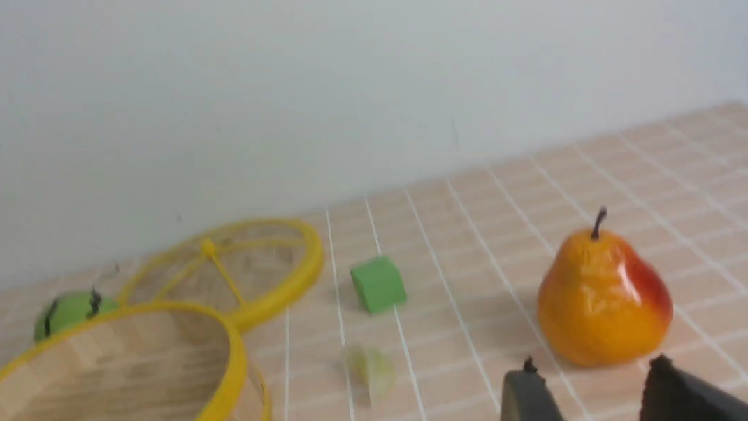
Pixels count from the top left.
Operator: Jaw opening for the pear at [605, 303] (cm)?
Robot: 8.0 cm
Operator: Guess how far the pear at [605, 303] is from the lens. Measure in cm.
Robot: 39.3 cm
